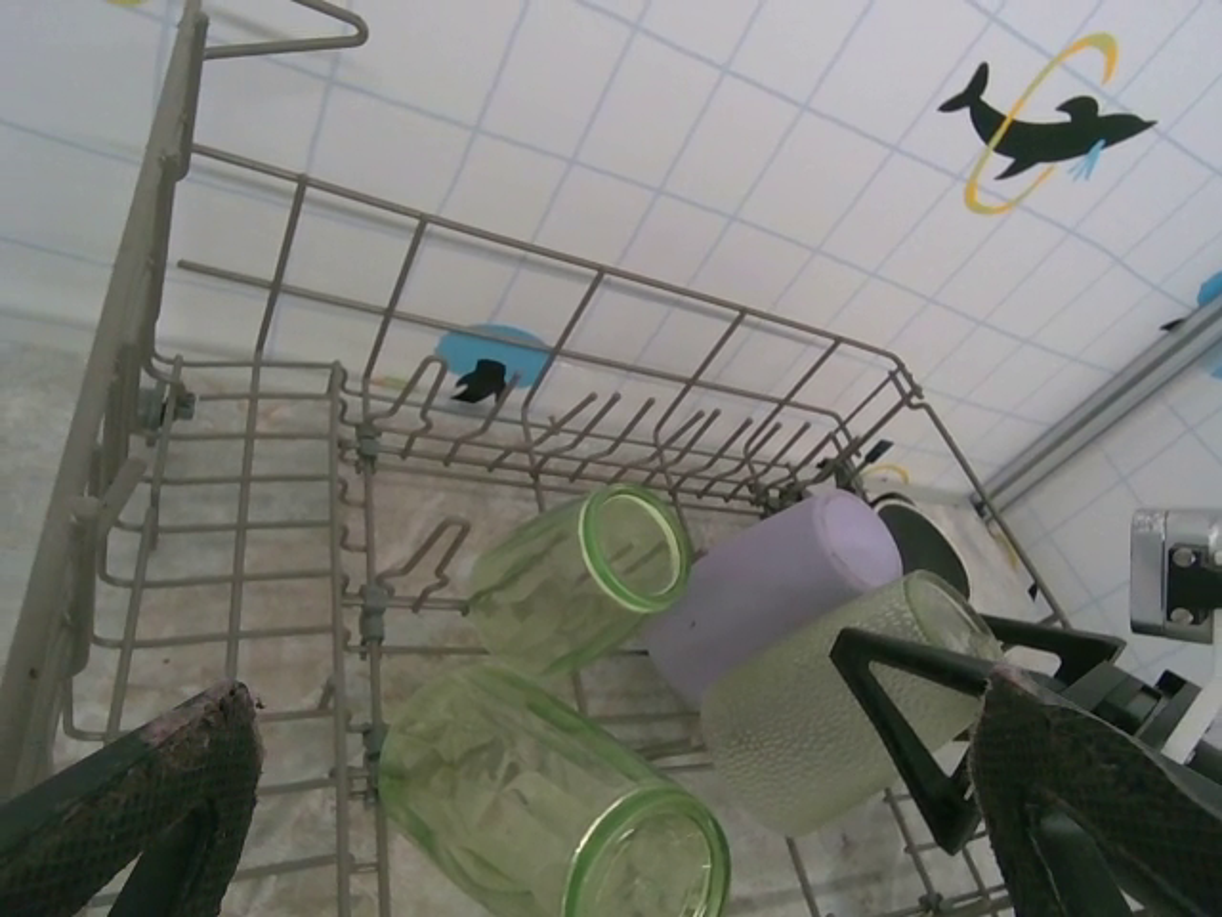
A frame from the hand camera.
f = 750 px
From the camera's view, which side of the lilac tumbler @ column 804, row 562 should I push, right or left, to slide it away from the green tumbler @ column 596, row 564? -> Left
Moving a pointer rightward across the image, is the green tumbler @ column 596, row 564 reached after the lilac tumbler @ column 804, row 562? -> No
